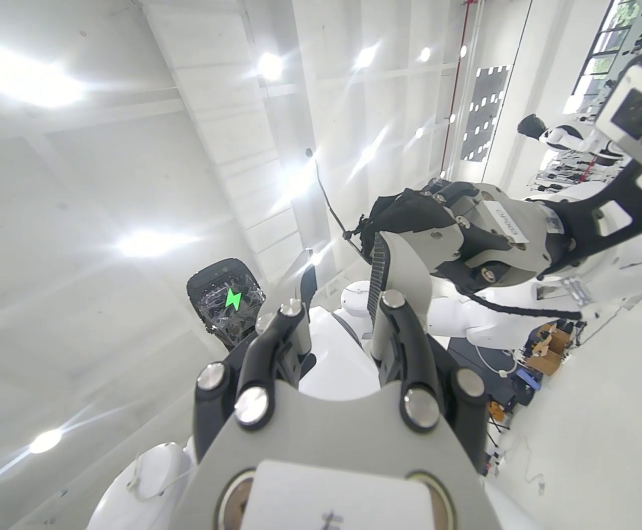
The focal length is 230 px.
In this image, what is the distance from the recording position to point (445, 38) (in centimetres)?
577.2

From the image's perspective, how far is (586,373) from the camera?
2.50 m

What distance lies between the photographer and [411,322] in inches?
3.09

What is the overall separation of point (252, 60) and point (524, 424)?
7312 mm

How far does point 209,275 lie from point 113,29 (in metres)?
4.61

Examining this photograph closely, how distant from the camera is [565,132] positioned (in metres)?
2.01

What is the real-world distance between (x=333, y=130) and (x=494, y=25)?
17.634ft

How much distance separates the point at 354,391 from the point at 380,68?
639.5cm

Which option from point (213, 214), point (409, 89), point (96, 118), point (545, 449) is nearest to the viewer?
point (545, 449)

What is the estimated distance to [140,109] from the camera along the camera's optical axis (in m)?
3.32

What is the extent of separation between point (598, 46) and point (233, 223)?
27.727 feet

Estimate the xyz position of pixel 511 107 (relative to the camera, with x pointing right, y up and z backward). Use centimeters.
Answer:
(467.2, 382.6, -610.6)

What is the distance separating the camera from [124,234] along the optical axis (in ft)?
12.48

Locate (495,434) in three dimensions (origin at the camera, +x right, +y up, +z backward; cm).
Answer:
(306.8, -369.2, -443.8)

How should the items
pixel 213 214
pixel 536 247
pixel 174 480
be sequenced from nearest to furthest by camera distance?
1. pixel 536 247
2. pixel 174 480
3. pixel 213 214

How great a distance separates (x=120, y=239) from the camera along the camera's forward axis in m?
3.79

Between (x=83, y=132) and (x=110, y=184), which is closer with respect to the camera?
(x=83, y=132)

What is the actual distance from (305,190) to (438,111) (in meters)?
4.91

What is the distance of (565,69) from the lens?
16.694 feet

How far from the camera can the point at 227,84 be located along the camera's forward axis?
3.62m

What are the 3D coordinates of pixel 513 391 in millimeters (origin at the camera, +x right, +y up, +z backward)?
(3191, -2643, -4135)

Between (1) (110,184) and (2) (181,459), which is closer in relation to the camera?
(2) (181,459)

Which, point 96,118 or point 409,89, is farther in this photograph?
point 409,89
